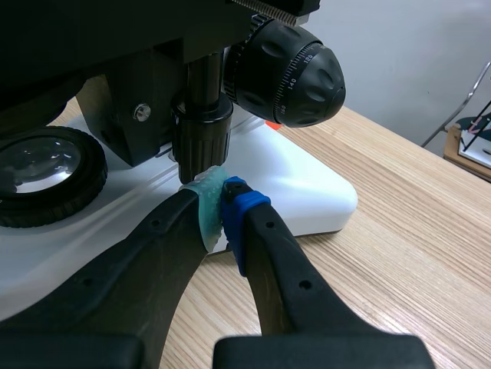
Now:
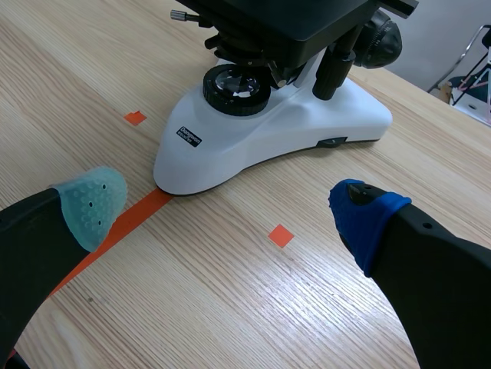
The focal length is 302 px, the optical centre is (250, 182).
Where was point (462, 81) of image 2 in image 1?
[473, 122]
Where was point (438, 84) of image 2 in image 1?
[445, 127]
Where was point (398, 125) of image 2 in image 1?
[378, 201]
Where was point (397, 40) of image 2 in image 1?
[330, 77]
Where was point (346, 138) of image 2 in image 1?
hidden
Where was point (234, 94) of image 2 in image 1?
[15, 189]
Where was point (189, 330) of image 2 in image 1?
out of view
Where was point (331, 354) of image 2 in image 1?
out of view
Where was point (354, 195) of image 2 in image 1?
on the gripper
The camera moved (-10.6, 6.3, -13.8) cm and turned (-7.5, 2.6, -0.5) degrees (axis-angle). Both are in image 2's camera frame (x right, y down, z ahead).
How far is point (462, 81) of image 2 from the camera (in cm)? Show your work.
Same point in image 1: (473, 122)
Lens distortion: small
With the camera's turn undone = (473, 122) rotated by (7.5, -2.6, 0.5) degrees = (460, 84)
Parallax in y = 84 − 81 = 3 px, too small to triangulate
Depth ≈ 106.4 cm
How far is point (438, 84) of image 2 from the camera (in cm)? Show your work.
Same point in image 1: (445, 127)
Lens distortion: small
With the camera's turn undone = (445, 127) rotated by (7.5, -2.6, 0.5) degrees = (433, 89)
Parallax in x = 433 − 438 = -5 px, too small to triangulate
Depth ≈ 112.4 cm
